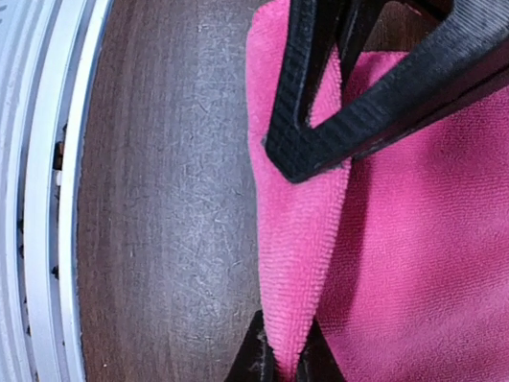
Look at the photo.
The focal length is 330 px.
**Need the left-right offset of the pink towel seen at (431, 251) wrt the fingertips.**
Roughly 5.3 cm right for the pink towel seen at (431, 251).

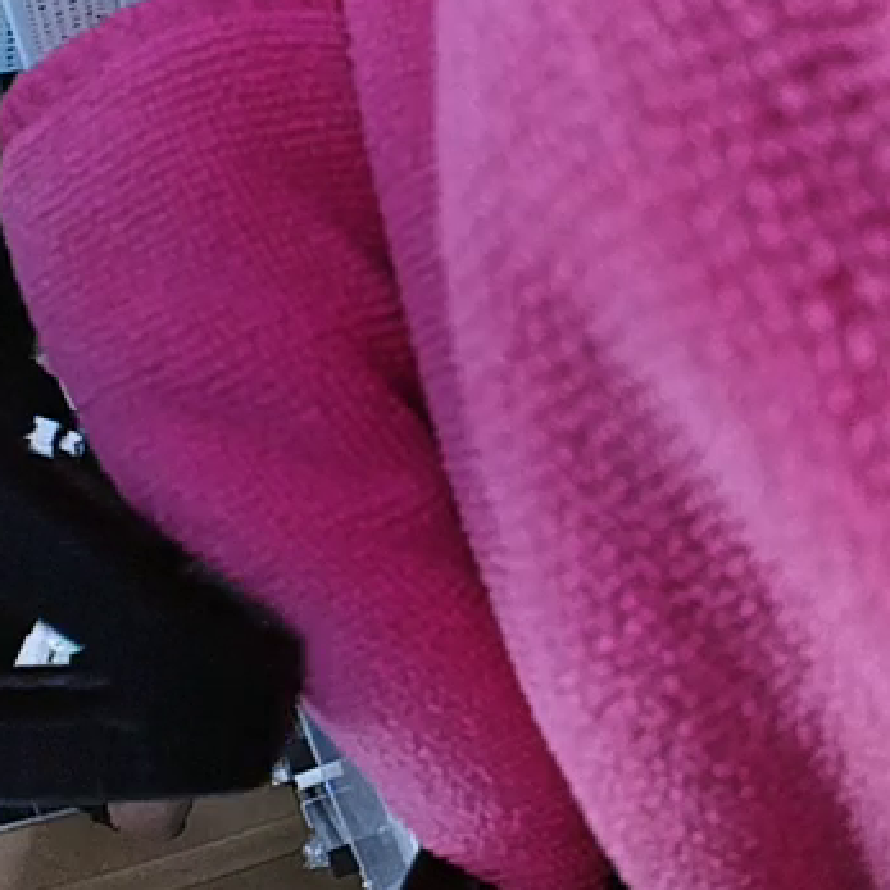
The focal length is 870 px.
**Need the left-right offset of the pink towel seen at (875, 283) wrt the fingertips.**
Roughly 1.6 cm right for the pink towel seen at (875, 283).

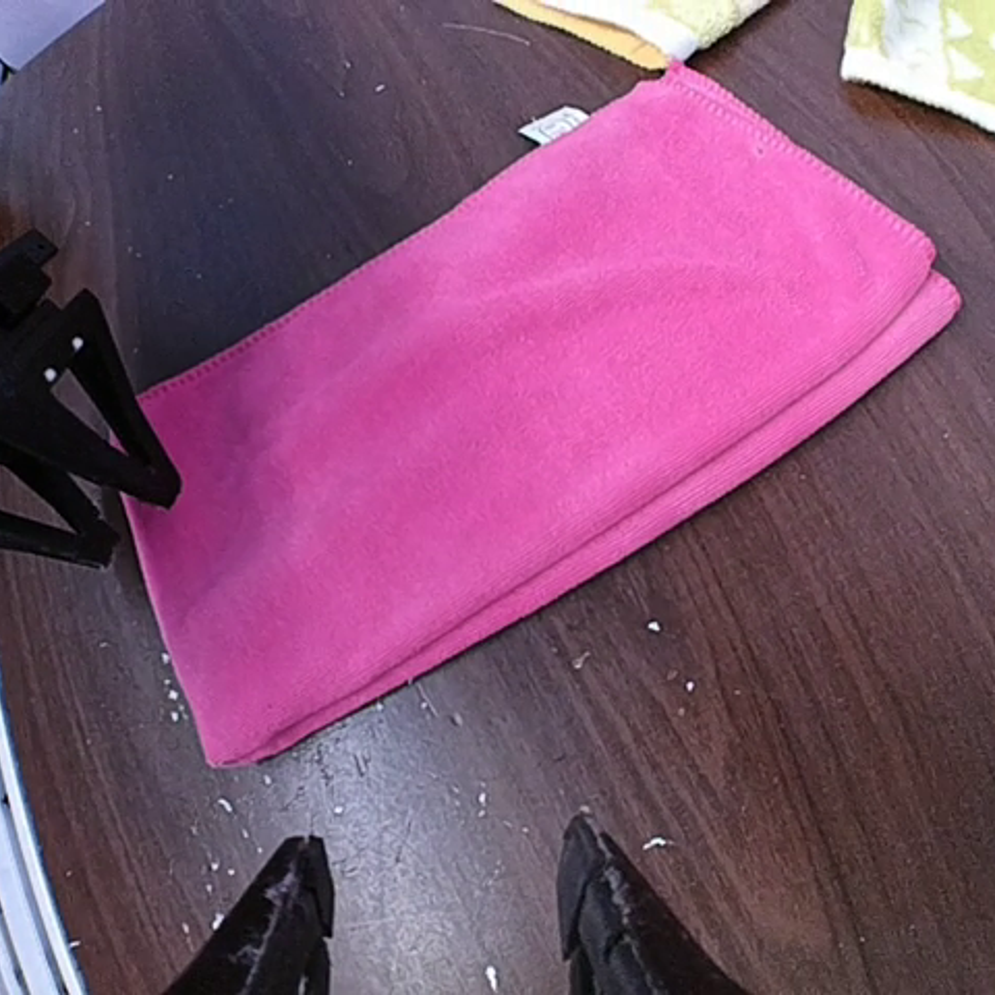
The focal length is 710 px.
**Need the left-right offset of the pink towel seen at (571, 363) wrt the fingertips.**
Roughly 4.4 cm right for the pink towel seen at (571, 363).

